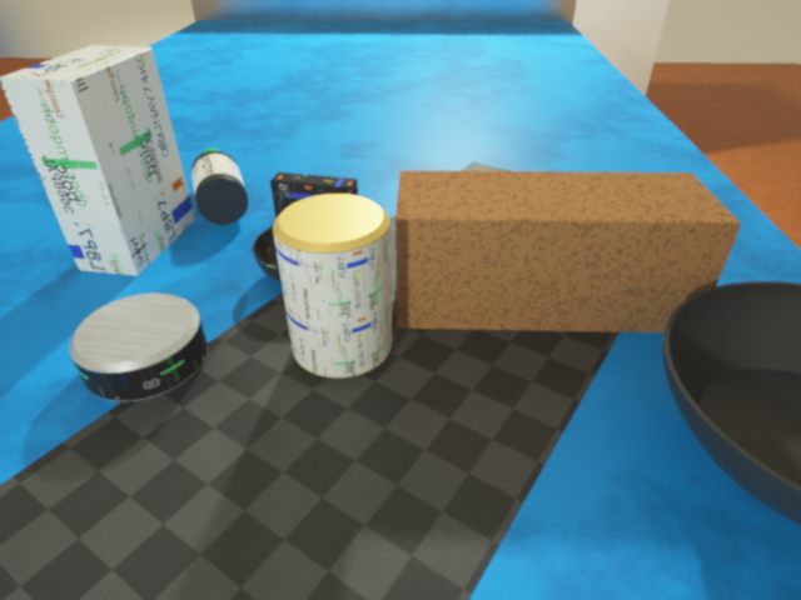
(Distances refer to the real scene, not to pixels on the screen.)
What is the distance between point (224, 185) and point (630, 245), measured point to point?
381 mm

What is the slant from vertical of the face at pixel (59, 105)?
0 deg

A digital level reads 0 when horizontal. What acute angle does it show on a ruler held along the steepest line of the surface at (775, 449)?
0 deg

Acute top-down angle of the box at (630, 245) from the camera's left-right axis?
2 deg

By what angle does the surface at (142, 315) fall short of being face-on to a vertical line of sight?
0 deg

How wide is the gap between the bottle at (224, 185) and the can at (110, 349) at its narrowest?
160 mm

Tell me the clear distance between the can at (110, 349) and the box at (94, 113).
83 mm

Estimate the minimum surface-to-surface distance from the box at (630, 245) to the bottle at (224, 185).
184 mm

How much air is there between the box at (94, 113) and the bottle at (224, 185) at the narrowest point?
5 mm

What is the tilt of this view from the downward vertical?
54 deg

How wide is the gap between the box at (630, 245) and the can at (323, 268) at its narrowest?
9 mm

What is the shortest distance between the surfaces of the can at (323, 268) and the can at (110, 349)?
62 mm

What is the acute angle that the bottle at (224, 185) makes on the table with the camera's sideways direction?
70 deg

